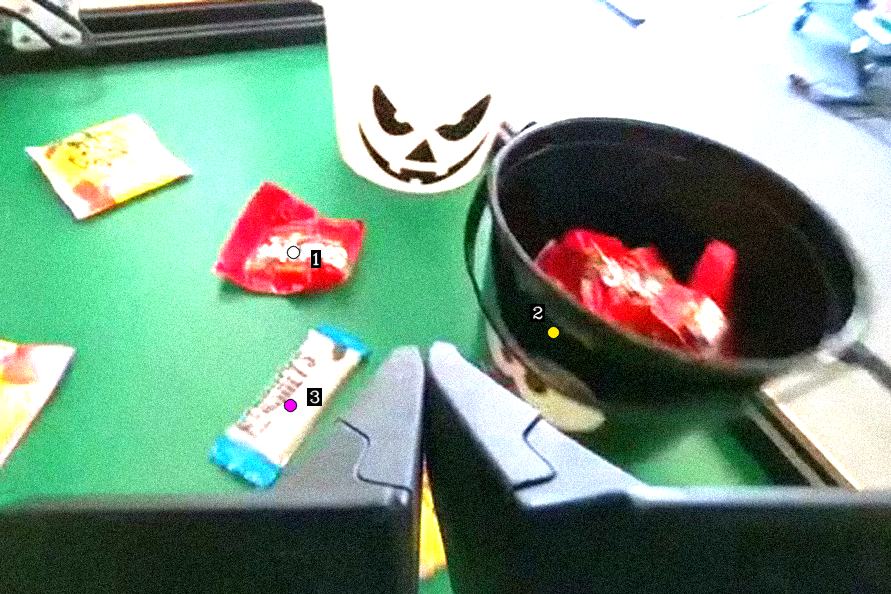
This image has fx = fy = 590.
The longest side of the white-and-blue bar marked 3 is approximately 0.092 meters.
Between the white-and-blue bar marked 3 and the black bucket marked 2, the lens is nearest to the black bucket.
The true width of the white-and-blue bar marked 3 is 0.028 meters.
